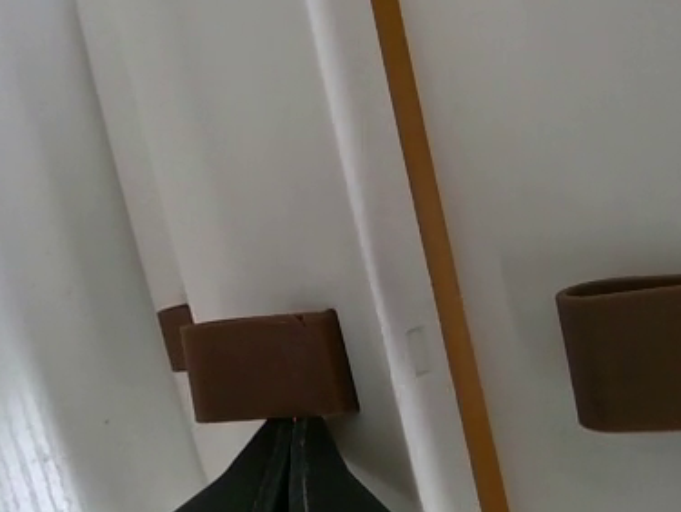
The distance from the camera to the spot at column 413, row 157 is 0.13 m.
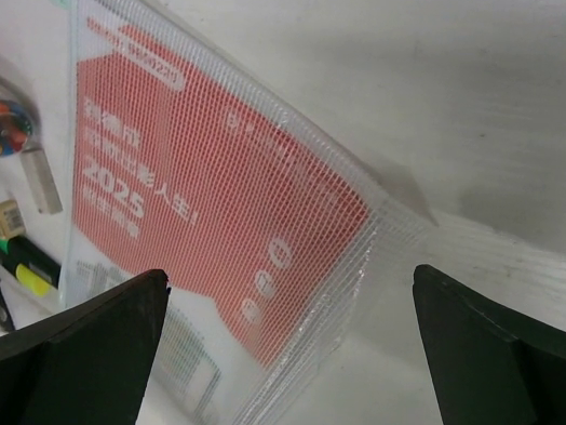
The distance from the camera to the spot at column 389, row 201 is 0.18 m.
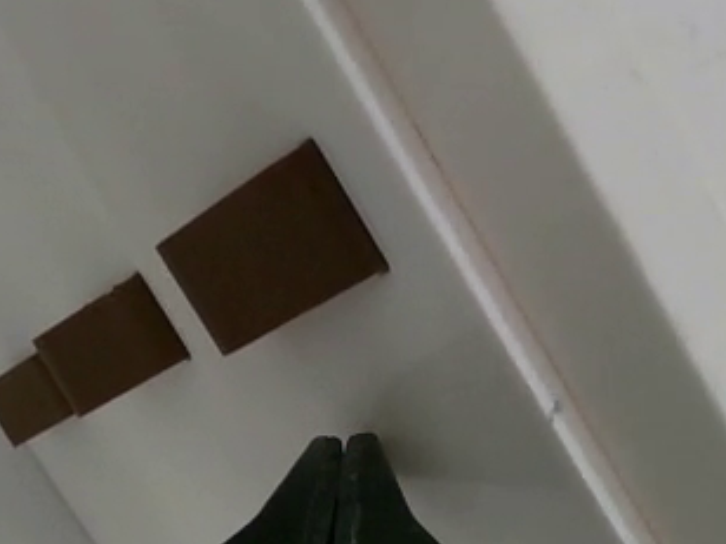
The distance from the camera to the spot at column 540, row 142 is 0.10 m.
